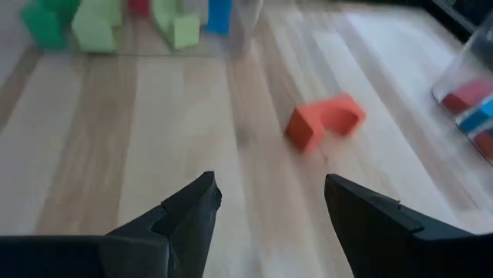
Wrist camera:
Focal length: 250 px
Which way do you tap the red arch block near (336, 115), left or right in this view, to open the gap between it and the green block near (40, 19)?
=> Right.
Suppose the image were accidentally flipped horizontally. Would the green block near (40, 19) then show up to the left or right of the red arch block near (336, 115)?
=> Right.
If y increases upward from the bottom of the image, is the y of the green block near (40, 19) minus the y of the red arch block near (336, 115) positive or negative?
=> Positive.
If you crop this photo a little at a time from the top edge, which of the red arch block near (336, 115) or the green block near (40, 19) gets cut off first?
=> The green block.
